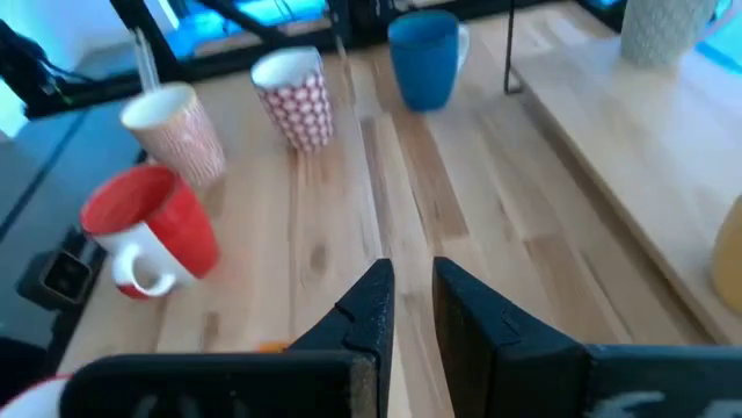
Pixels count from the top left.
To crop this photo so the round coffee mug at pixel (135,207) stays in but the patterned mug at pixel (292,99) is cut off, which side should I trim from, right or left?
Right.
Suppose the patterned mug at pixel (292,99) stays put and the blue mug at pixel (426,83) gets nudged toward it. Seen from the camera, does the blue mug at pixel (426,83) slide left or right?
Left.
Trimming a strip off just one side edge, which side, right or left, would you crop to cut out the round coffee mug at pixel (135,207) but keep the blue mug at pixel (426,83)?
Left.
